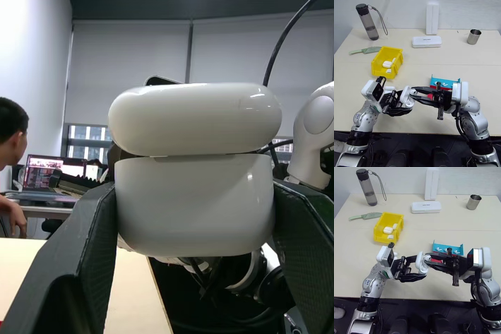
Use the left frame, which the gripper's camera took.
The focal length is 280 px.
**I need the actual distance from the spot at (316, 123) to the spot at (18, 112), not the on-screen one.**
102.4 centimetres

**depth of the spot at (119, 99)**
8.4 centimetres

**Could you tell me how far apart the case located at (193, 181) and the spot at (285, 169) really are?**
28.6 centimetres

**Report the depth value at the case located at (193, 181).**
8.6 centimetres

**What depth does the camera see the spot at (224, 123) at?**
7.9 centimetres

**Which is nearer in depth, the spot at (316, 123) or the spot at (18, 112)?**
The spot at (316, 123)

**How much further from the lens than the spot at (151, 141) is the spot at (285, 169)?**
25.5 centimetres

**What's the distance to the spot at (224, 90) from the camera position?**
8.0 centimetres

